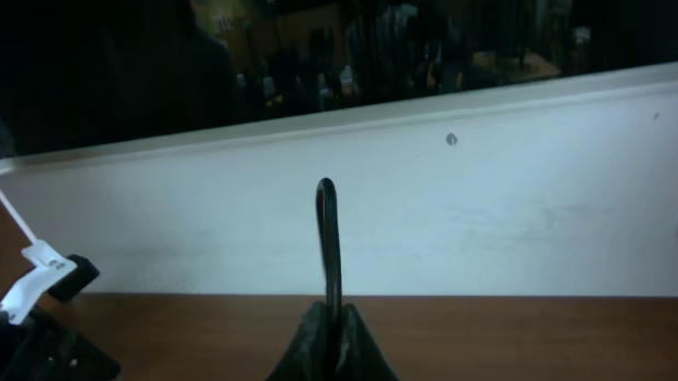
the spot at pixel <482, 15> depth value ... 61cm
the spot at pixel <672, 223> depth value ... 55cm
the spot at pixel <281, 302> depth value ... 79cm
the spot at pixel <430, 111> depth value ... 56cm
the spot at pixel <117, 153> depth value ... 73cm
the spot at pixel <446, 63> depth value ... 65cm
